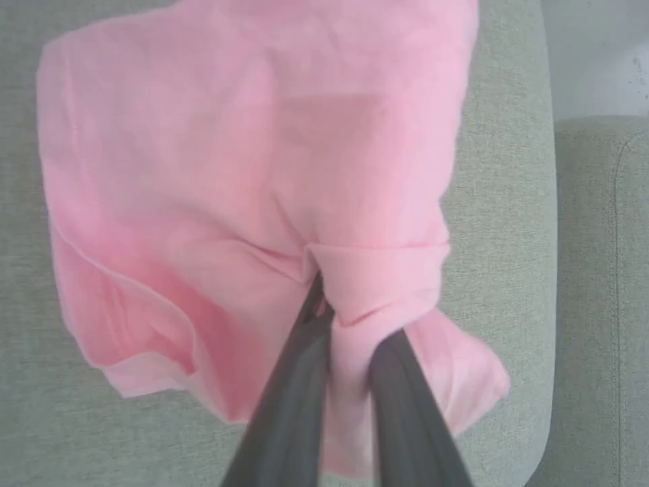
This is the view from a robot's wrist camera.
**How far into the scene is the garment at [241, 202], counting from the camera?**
0.119 m.

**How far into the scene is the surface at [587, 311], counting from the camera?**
0.317 m.

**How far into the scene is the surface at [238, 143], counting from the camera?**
0.120 m.

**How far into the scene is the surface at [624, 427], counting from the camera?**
0.302 m.

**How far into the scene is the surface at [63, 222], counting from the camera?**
0.133 m.

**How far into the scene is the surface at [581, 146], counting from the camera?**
0.310 m.

